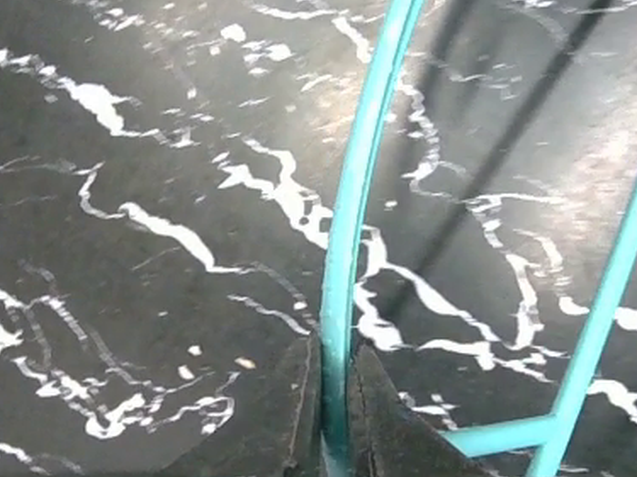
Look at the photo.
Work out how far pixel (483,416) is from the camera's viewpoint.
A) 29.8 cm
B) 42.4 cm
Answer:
A) 29.8 cm
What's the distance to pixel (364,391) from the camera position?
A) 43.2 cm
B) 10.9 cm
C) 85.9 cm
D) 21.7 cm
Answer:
B) 10.9 cm
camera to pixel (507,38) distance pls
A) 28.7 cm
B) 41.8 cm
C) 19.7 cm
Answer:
A) 28.7 cm
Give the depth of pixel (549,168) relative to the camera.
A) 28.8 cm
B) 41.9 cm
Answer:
A) 28.8 cm
